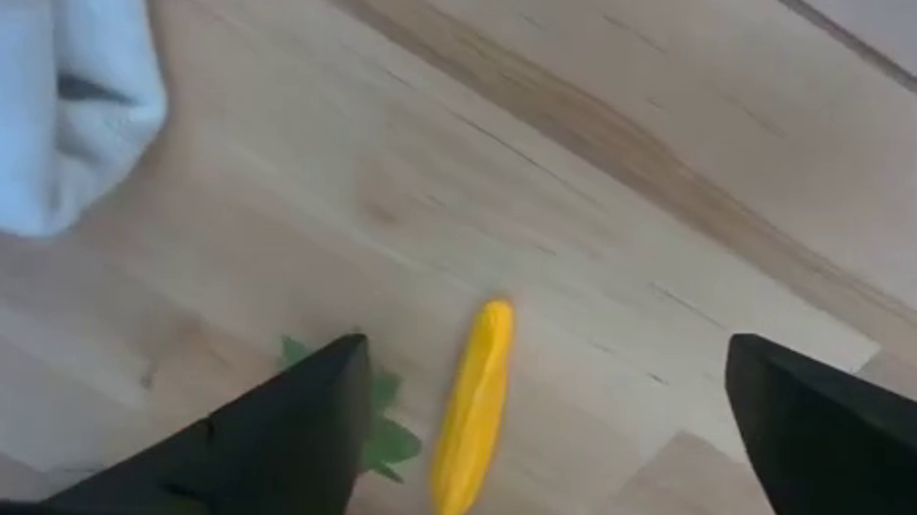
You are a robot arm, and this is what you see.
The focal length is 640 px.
Could you work out how far sideways the hand must move to line up with the cloth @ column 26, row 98?
(1) 9.3 centimeters right
(2) 9.3 centimeters left
2
Tell me the end-effector-frame translation to the yellow banana.
(1) 1.8 centimeters left / 3.1 centimeters up / 3.4 centimeters forward
(2) 1.8 centimeters left / 3.1 centimeters down / 3.4 centimeters forward
2
Figure out if the end effector must move up or down in its own image frame to point at the cloth.
(1) up
(2) down
1
In gripper-forward terms, how far away is the cloth from the tips?
(1) 2.7 centimeters
(2) 1.4 centimeters
2
